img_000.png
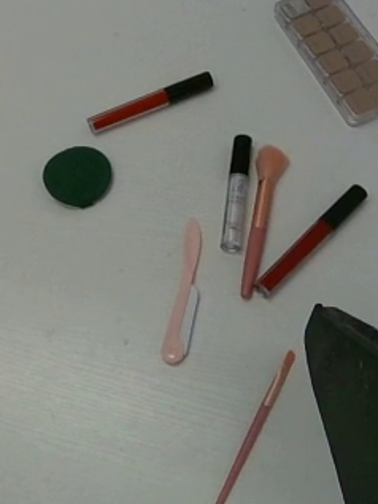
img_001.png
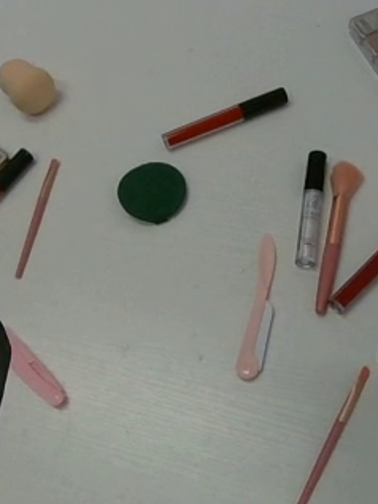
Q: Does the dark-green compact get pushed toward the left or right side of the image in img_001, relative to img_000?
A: right
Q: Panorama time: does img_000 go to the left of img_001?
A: no
